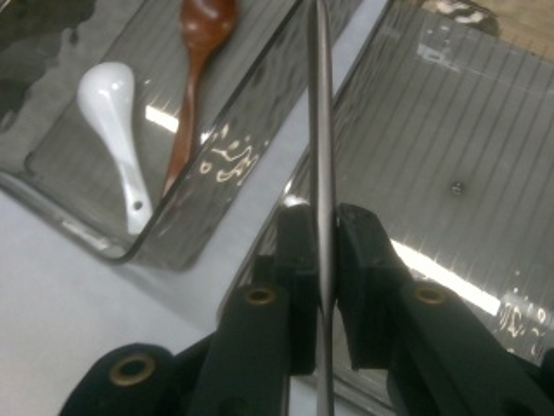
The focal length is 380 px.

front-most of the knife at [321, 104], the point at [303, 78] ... the knife at [321, 104]
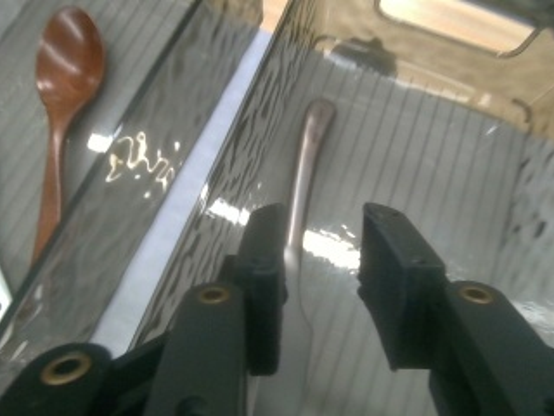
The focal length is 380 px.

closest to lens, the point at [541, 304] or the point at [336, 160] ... the point at [541, 304]
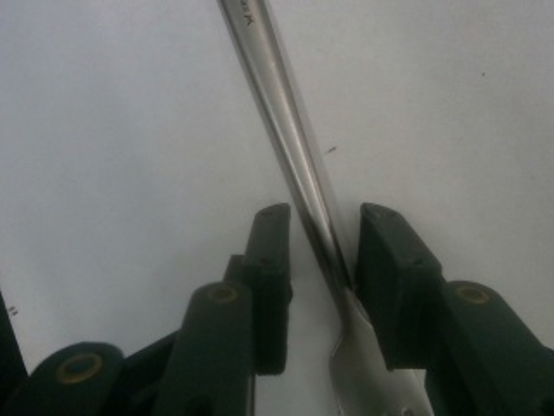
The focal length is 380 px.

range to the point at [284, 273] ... 7.1 centimetres
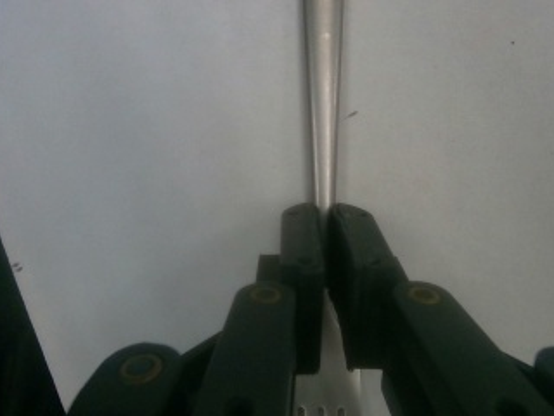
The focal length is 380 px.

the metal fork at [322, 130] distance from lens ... 10.7 centimetres
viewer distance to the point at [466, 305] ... 11.0 centimetres
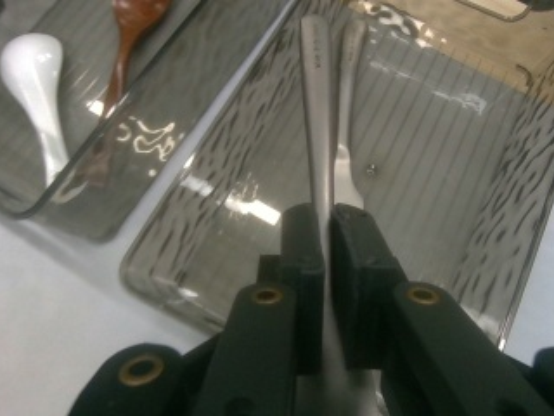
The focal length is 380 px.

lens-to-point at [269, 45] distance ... 18.8 centimetres
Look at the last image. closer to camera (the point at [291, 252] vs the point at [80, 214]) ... the point at [291, 252]
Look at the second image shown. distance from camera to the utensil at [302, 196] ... 22.3 centimetres
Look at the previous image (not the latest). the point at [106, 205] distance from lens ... 11.4 centimetres
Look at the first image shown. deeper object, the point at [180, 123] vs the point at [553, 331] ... the point at [180, 123]
